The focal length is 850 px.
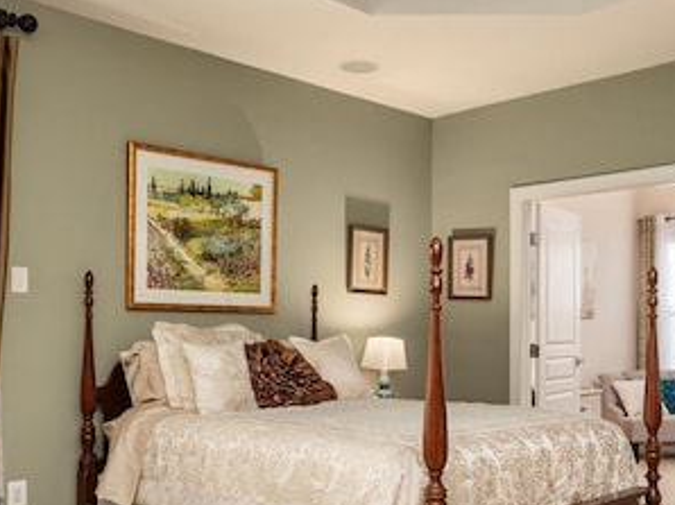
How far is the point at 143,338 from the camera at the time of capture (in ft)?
14.3

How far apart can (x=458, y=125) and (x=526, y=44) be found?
1430mm

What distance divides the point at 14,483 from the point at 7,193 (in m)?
1.32

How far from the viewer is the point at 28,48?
4008 mm

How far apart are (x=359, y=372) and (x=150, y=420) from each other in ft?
4.33

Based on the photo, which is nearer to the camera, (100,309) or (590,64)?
(100,309)

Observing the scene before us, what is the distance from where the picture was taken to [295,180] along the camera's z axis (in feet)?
17.1

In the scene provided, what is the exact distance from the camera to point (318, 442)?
115 inches

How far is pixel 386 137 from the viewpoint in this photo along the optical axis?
19.1 ft

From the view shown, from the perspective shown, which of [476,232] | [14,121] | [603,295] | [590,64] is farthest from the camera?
[603,295]

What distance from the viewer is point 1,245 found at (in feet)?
12.3

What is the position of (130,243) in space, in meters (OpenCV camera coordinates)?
(-1.06, -0.04, 4.32)

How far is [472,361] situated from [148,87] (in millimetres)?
2809

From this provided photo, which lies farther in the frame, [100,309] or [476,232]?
[476,232]

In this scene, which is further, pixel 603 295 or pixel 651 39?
pixel 603 295

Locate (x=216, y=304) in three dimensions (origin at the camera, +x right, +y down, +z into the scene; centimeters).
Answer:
(-67, 30, 466)

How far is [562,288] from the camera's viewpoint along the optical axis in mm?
5968

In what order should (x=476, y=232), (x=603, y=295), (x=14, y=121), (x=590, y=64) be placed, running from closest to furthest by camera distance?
(x=14, y=121) → (x=590, y=64) → (x=476, y=232) → (x=603, y=295)

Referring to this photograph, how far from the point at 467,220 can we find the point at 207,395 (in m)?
2.73

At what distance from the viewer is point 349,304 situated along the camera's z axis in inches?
216

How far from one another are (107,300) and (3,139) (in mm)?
911

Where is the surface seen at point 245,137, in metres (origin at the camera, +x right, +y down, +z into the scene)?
(-0.53, -0.65, 4.95)

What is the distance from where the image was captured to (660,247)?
27.9 feet
